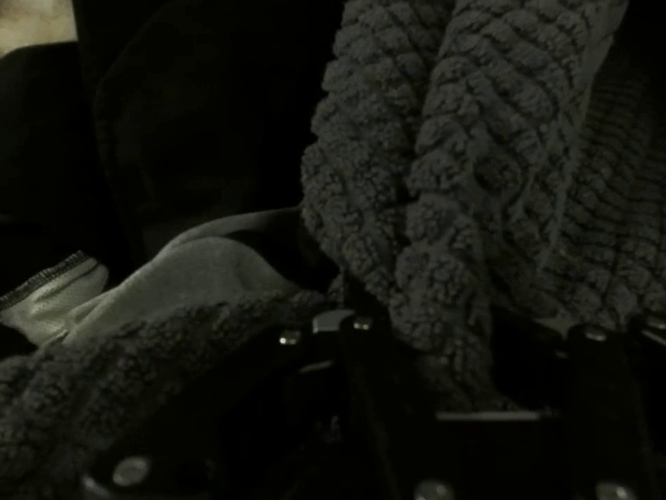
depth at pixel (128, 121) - 223 mm
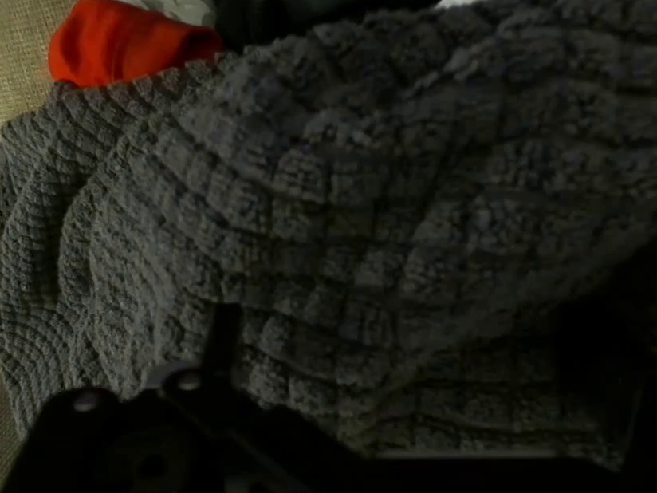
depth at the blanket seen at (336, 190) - 137 mm
